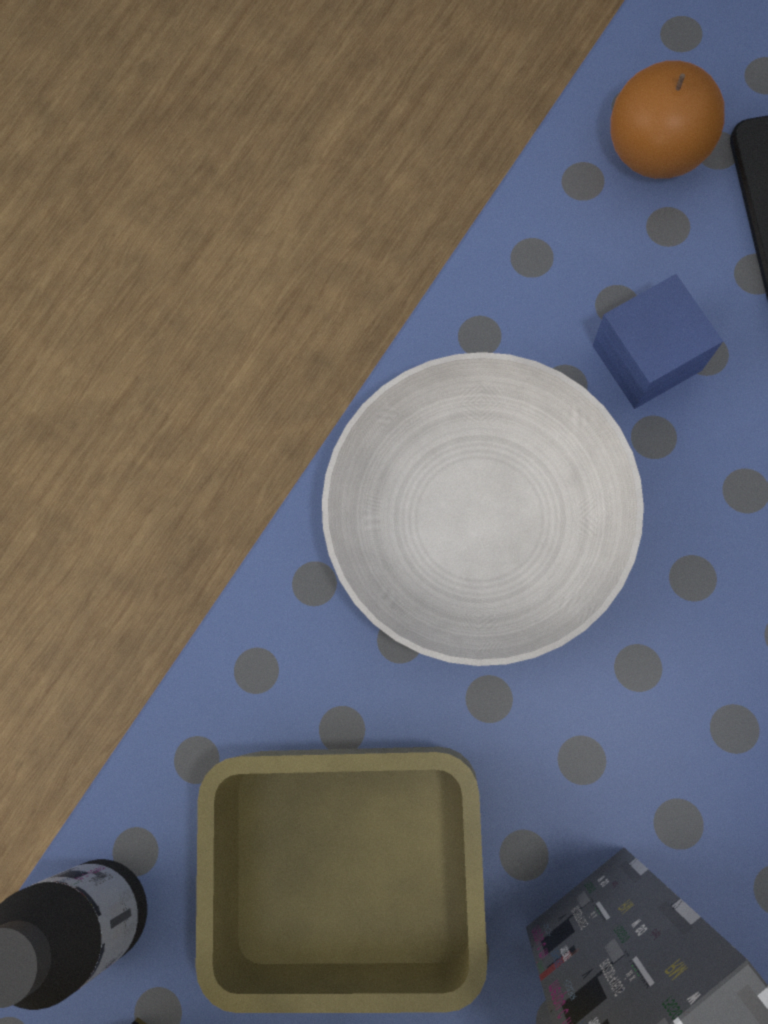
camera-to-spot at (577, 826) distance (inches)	18
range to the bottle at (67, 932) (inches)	16
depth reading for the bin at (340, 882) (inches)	18
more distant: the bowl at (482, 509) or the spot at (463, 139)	spot at (463, 139)
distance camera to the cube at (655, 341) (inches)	18
